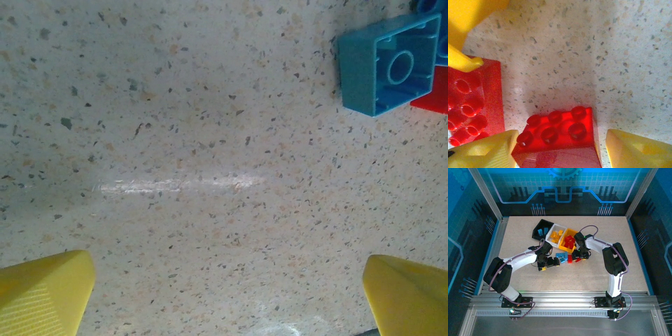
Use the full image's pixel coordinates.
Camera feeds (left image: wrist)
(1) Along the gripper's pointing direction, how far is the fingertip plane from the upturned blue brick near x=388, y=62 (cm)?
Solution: 4.8
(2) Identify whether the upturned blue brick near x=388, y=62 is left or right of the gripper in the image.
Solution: right
